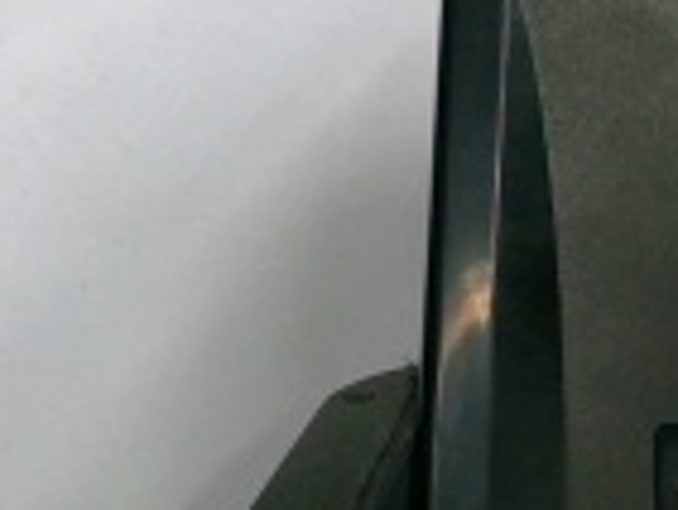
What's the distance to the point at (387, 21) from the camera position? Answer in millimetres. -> About 167 mm.
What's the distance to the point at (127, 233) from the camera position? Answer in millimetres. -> About 157 mm.
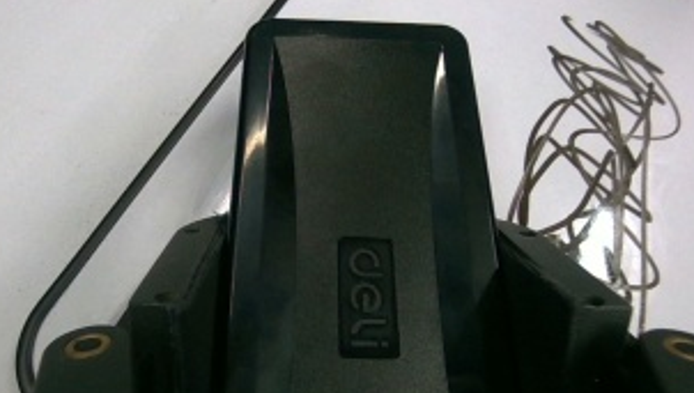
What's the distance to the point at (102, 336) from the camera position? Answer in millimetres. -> About 63 mm.
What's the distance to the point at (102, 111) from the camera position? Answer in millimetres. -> About 139 mm.
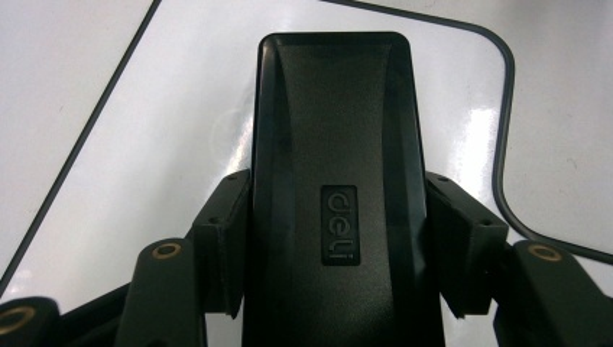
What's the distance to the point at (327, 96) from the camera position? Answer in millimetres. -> About 86 mm.
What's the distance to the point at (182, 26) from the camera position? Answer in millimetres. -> About 144 mm.
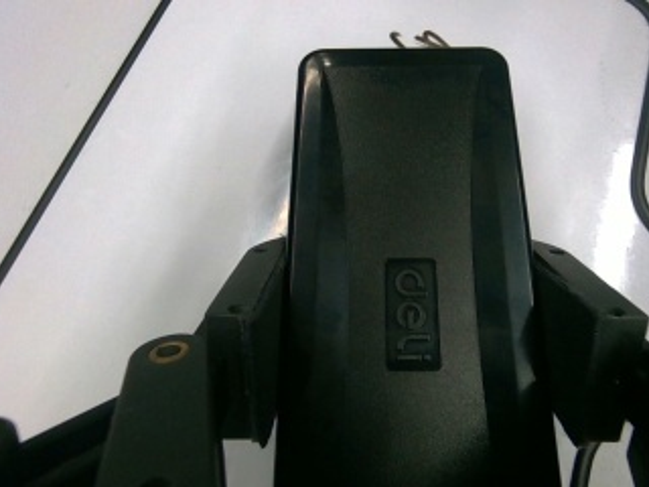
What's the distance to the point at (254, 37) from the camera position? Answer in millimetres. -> About 149 mm.
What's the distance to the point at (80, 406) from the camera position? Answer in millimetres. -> About 120 mm.
